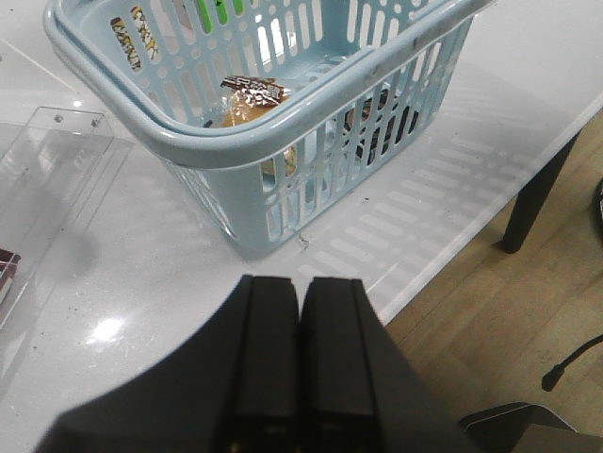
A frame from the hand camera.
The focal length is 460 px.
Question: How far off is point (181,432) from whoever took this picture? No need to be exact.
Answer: 60 mm

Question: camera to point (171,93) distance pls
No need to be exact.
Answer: 444 mm

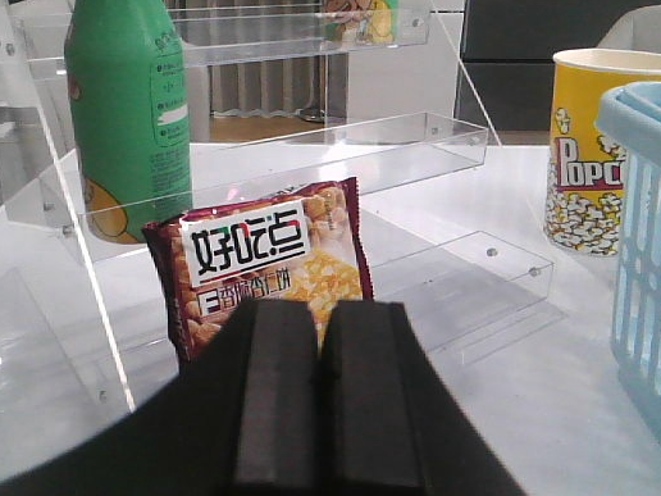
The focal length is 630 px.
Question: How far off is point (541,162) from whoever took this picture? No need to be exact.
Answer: 857 mm

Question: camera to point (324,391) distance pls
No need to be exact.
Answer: 91 mm

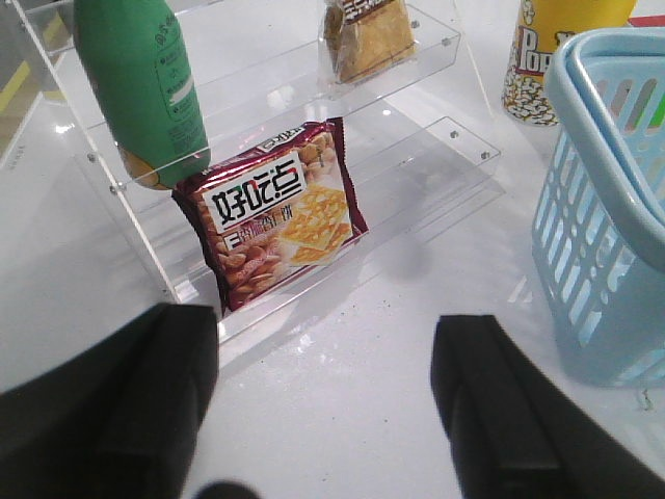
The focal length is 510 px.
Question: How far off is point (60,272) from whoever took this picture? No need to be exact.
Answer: 466 mm

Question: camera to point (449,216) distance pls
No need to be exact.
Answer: 509 mm

